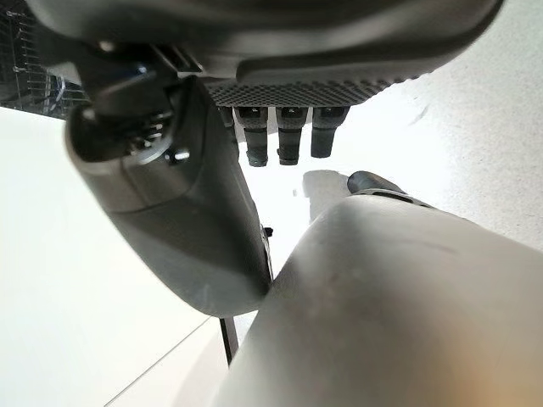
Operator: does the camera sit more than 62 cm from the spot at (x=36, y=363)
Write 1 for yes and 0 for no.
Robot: 0
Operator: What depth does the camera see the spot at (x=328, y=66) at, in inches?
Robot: I'd say 2.4 in.
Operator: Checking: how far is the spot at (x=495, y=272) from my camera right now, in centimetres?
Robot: Depth: 7.5 cm.
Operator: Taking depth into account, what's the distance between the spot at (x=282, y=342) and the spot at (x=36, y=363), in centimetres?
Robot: Estimated: 40.0 cm.
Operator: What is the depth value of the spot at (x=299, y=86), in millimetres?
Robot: Approximately 74 mm.
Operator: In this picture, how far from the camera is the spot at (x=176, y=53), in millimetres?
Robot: I'd estimate 51 mm.
